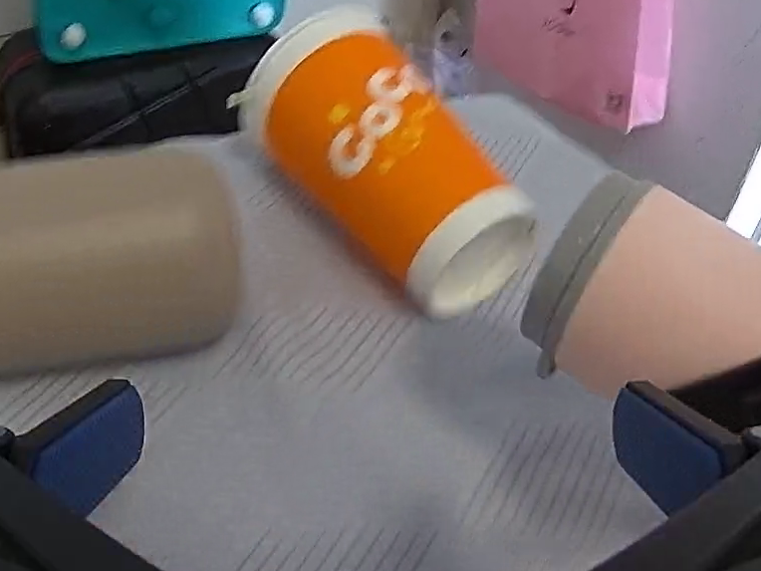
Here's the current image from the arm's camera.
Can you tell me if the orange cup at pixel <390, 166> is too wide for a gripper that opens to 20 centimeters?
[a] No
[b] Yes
[a] No
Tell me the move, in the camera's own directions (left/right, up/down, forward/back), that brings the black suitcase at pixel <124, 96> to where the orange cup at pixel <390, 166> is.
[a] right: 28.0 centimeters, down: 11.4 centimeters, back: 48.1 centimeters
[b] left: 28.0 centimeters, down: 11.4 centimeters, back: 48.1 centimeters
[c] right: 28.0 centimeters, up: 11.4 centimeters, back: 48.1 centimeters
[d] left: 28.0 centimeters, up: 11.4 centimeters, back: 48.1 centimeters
[a] right: 28.0 centimeters, down: 11.4 centimeters, back: 48.1 centimeters
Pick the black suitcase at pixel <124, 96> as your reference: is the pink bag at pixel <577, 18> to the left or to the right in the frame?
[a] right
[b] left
[a] right
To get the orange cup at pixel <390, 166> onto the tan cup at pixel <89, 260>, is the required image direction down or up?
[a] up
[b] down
[b] down
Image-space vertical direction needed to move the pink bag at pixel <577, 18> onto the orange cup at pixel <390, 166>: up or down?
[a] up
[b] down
[b] down
